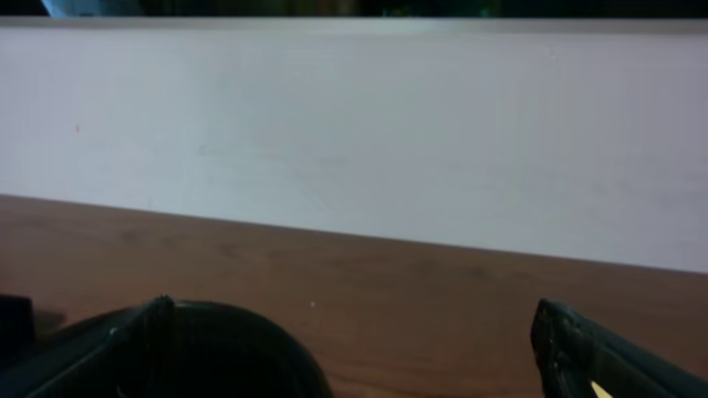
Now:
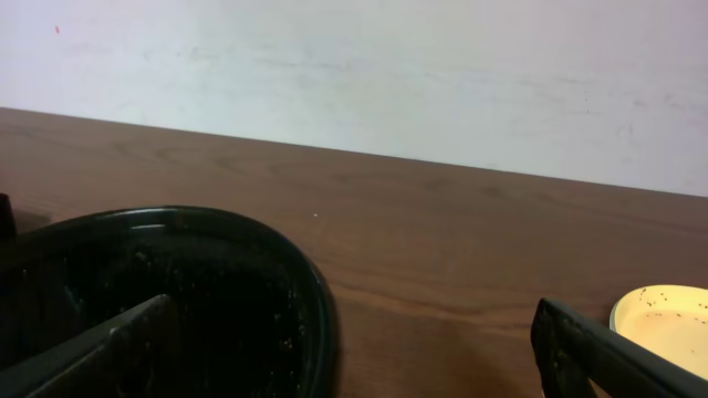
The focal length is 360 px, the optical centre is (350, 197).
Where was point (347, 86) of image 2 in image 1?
[340, 176]
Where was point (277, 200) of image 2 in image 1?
[276, 288]
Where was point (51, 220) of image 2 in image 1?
[67, 320]
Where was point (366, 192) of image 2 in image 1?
[360, 277]
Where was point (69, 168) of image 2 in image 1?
[80, 260]
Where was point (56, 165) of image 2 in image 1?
[68, 257]
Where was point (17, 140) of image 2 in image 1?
[31, 232]
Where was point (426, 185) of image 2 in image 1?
[415, 266]
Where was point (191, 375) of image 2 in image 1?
out of view
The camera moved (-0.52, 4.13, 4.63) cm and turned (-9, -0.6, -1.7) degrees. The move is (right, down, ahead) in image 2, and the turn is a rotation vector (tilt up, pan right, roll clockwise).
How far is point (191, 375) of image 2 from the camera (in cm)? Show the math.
Match in image 1: out of view, so can't triangulate
Depth by eye ≈ 25.4 cm
